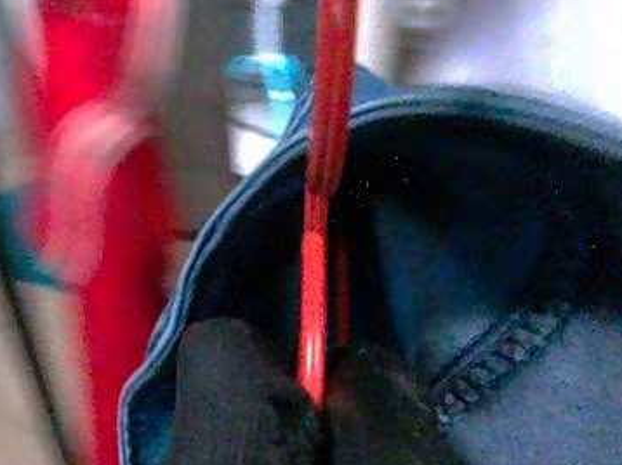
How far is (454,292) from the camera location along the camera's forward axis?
0.127 m

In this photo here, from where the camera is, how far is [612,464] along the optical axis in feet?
0.404

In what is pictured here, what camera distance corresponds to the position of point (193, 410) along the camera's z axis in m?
0.068

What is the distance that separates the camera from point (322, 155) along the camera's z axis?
8.8cm

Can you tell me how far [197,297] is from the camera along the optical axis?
0.336 ft

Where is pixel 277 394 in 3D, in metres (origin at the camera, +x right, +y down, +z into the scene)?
(-0.003, 0.016, 0.070)

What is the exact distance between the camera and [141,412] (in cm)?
10.6

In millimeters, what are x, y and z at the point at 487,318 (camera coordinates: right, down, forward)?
(31, 15, 127)

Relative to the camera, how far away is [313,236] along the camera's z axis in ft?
0.302

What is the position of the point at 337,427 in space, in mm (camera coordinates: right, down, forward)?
(3, 20, 71)

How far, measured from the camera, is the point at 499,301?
0.126m

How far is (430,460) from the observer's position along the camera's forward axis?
0.065 meters
